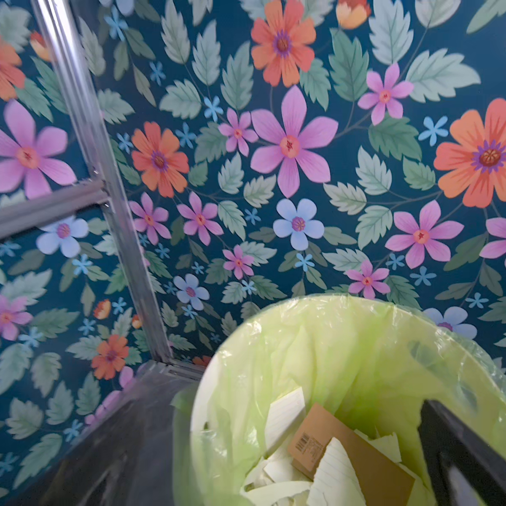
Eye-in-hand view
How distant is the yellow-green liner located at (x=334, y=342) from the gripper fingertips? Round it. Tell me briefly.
28 cm, roughly.
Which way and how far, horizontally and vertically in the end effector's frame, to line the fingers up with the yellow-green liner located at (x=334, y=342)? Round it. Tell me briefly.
It's 6 cm right and 17 cm down.
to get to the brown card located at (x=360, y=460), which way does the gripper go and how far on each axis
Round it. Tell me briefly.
Approximately 9 cm right, 27 cm down and 14 cm forward.
